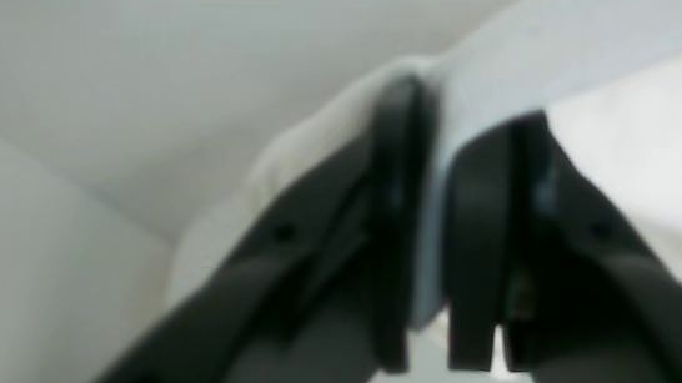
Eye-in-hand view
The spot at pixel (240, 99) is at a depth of 651 mm.
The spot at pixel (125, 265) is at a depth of 823 mm.
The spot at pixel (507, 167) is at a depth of 93 mm.
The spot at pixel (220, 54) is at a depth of 612 mm.
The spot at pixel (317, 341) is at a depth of 85 mm.
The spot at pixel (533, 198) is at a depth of 87 mm.
